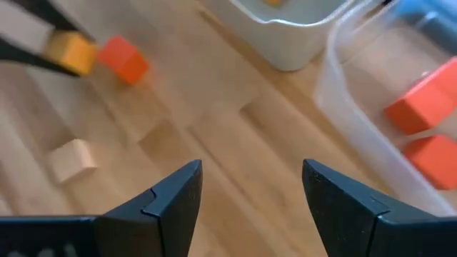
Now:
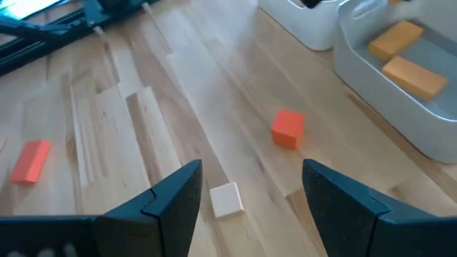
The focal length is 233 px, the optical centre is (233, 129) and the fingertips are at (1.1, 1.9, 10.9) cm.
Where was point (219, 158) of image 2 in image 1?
[60, 113]
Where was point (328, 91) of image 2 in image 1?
[178, 10]
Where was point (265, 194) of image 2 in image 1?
[117, 144]
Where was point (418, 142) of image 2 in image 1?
[264, 55]
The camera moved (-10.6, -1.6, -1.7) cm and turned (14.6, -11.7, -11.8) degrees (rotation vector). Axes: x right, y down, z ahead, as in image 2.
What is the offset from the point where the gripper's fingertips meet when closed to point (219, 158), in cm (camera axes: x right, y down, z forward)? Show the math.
In image 1: (60, 113)
Lens distortion: small
Corrected for the turn = (60, 113) rotated by (-14.6, 11.7, 11.8) degrees = (125, 144)
Parallax in x = 125 − 219 = -94 px
Pixels from centre = 125 − 233 = -108 px
Depth = (focal length × move right − pixels from centre × move ahead) / parallax = (233 × (-10.6) − (-108) × (-1.7)) / (-94) = (-2469.8 − 183.6) / (-94) = -2653.4 / (-94) = 28.2 cm
Right of the camera = (x − centre x) × depth / focal length = (219 − 233) × 28.2 / 233 = -1.7 cm
Down from the camera = (y − centre y) × depth / focal length = (158 − 129) × 28.2 / 233 = 3.5 cm
From the fingertips = (right, down, depth) − fingertips = (-1.7, 3.5, 28.2) − (1.1, 1.9, 10.9) = (-2.8, 1.6, 17.3) cm
Between the fingers? no
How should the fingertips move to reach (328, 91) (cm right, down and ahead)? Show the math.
In image 1: (178, 10)
Lens distortion: small
Corrected for the turn = (178, 10) rotated by (-14.6, 11.7, 11.8) degrees = (246, 76)
Parallax in x = 246 − 328 = -82 px
Pixels from centre = 246 − 233 = 13 px
Depth = (focal length × move right − pixels from centre × move ahead) / parallax = (233 × (-10.6) − 13 × (-1.7)) / (-82) = (-2469.8 − (-22.1)) / (-82) = -2447.7 / (-82) = 29.8 cm
Right of the camera ≈ 12.4 cm
Down from the camera ≈ -4.9 cm
From the fingertips = (right, down, depth) − fingertips = (12.4, -4.9, 29.8) − (1.1, 1.9, 10.9) = (11.3, -6.8, 18.9) cm
Between the fingers? no
